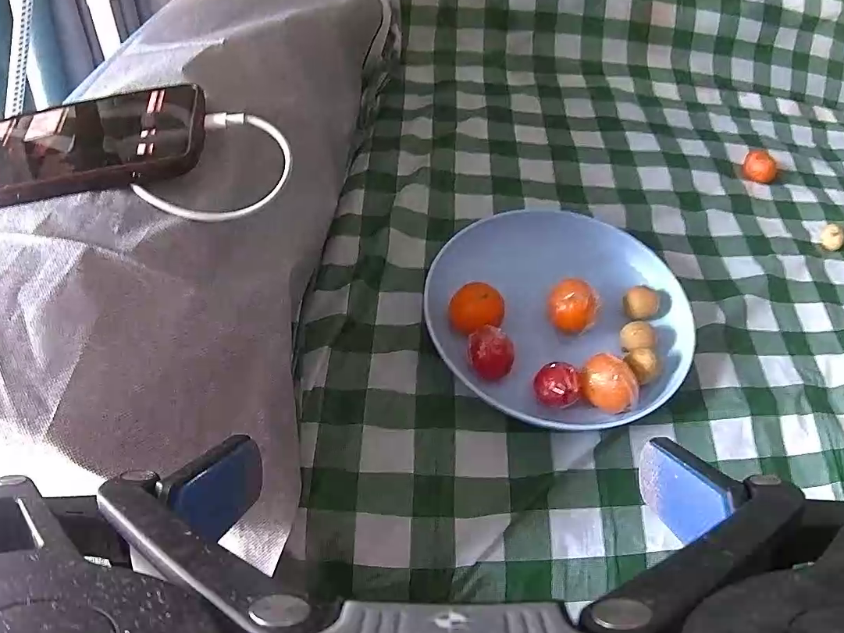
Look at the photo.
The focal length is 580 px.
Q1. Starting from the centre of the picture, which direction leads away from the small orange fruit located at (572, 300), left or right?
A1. Left

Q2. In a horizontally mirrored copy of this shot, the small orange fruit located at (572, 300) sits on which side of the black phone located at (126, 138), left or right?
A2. Left

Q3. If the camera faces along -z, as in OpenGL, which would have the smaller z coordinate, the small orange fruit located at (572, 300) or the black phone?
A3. The small orange fruit

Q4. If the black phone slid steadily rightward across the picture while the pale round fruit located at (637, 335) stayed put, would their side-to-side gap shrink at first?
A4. Yes

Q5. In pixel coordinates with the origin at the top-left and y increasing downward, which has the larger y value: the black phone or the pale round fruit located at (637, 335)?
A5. The pale round fruit

